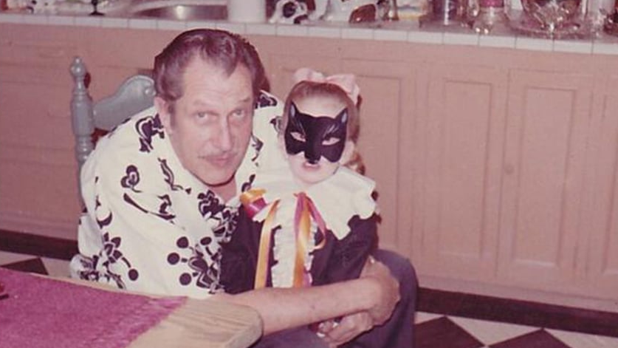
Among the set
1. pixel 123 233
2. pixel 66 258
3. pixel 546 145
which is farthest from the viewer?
pixel 66 258

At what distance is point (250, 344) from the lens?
1208mm

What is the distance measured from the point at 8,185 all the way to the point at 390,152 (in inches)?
55.8

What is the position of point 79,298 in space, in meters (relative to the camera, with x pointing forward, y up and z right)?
(1.25, -0.16, -0.29)

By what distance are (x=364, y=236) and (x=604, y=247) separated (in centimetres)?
136

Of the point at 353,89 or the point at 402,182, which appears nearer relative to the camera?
the point at 353,89

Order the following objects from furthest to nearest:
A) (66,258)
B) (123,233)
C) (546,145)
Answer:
1. (66,258)
2. (546,145)
3. (123,233)

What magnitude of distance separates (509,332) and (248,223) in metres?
1.37

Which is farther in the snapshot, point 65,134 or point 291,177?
point 65,134

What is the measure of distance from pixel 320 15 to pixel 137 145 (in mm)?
1531

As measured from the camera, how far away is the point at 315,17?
311cm

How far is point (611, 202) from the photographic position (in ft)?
9.42

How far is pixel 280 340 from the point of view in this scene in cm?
167

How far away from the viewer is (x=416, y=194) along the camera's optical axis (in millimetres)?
3057

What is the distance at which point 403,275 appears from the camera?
6.04ft

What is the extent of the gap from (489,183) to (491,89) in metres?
0.29

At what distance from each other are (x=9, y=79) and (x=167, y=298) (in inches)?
91.3

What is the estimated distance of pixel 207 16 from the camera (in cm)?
361

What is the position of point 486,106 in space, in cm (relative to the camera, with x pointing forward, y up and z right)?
(290, 20, 52)

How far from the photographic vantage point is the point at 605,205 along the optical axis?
2877 mm

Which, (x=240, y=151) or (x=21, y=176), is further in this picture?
(x=21, y=176)

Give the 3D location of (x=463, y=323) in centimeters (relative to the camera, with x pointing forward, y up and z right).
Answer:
(298, -45, 47)

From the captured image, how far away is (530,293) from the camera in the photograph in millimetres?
3097
